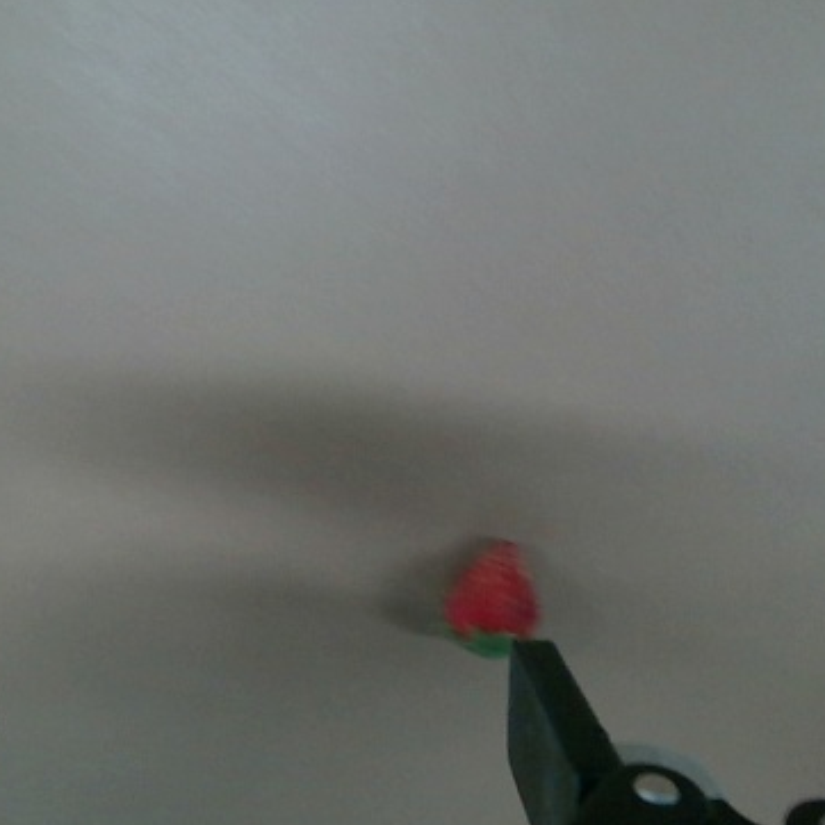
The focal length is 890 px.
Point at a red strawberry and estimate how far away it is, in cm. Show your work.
Pixel: (493, 609)
Edges: (461, 638), (527, 572)
Apparent size = √((527 − 461)² + (638 − 572)²) = 93 px
Real size ≈ 3.2 cm
Distance from the camera = focal length × real size ÷ apparent size = 890 × 3.2 ÷ 93 = 30.6 cm
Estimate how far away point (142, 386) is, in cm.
29.6
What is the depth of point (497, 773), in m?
0.313
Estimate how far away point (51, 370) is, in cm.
29.5
